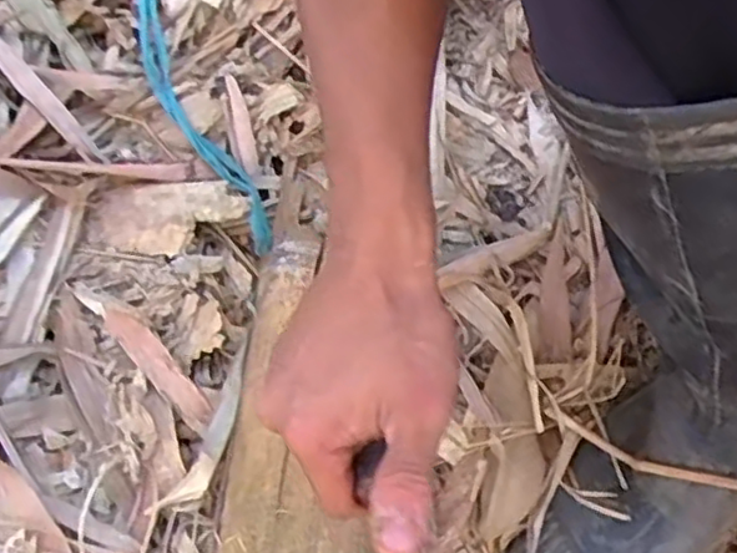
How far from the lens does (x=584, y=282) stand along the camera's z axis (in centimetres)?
57.5

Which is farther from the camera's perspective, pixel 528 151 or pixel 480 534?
pixel 528 151

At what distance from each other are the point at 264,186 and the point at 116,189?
0.368 ft

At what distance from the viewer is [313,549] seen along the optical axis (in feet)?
1.548

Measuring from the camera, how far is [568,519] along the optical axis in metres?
0.463

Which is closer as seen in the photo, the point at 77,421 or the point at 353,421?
the point at 353,421

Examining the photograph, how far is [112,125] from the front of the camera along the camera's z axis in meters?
0.642

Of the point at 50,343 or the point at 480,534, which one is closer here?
the point at 480,534

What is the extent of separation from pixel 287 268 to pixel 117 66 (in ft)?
0.817

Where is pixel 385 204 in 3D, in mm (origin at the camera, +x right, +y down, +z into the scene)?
(8, -31, 338)

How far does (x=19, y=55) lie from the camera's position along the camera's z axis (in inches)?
25.37

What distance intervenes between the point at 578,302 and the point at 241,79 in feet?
1.025

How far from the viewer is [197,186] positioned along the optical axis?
1.952 feet

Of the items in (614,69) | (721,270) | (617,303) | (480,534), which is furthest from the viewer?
(617,303)

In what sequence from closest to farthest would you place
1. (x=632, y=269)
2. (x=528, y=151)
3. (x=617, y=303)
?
(x=632, y=269)
(x=617, y=303)
(x=528, y=151)

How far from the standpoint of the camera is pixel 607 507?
17.67 inches

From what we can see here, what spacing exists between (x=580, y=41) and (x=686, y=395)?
0.267 m

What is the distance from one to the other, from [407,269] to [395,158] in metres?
0.049

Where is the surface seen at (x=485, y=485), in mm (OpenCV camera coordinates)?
(72, 128, 483)

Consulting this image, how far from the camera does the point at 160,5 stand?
0.680 meters

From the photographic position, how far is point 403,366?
317 mm

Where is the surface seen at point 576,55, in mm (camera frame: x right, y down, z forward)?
(70, -74, 260)

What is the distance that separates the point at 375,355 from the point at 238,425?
233mm
